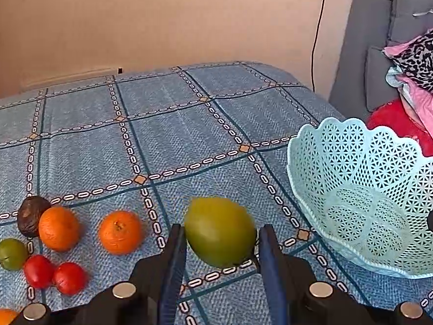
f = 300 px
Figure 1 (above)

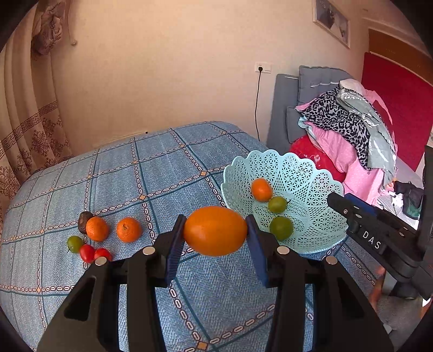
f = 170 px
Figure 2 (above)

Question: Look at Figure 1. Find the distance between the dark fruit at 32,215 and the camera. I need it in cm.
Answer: The dark fruit at 32,215 sits about 23.8 cm away.

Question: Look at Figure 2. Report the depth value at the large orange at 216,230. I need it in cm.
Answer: The large orange at 216,230 sits about 10.0 cm away.

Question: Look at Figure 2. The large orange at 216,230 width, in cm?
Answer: Roughly 4.2 cm.

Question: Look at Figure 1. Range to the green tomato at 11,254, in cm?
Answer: It's 20.4 cm away.

